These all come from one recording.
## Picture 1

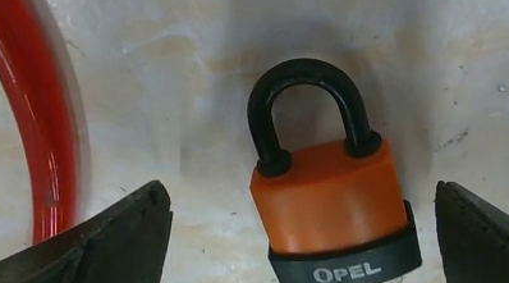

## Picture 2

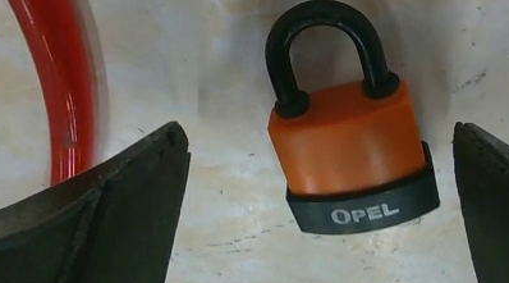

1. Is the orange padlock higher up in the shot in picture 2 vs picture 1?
yes
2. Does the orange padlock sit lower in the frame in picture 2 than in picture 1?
no
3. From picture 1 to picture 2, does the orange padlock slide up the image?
yes
